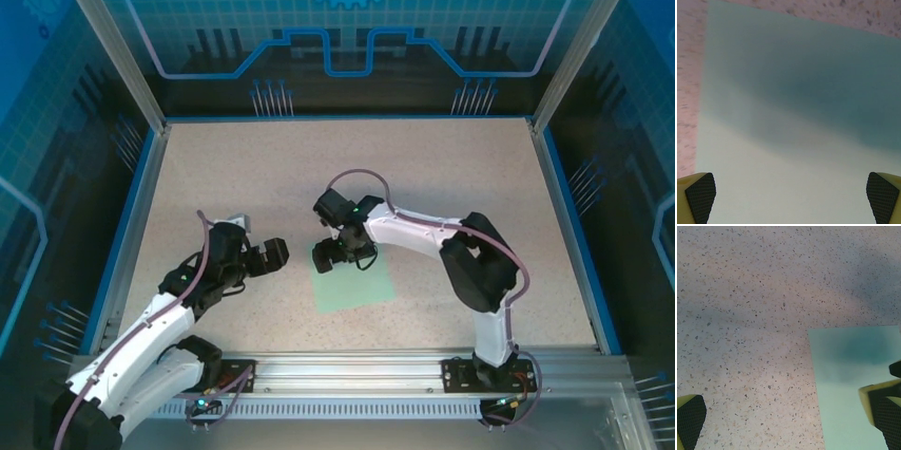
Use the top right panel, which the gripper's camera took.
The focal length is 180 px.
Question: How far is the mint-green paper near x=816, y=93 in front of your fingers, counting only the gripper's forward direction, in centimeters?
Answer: ~3.6 centimeters.

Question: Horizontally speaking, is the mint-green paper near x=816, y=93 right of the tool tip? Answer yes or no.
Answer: Yes.

